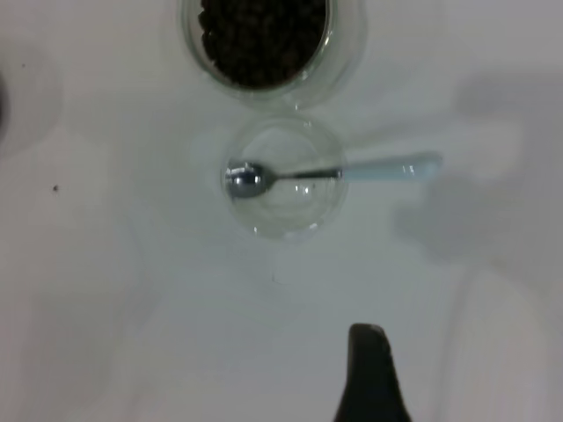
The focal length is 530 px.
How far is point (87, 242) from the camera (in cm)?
43.1
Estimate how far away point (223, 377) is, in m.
0.417
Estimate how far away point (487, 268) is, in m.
0.359
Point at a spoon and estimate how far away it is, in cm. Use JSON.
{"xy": [249, 179], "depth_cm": 39.0}
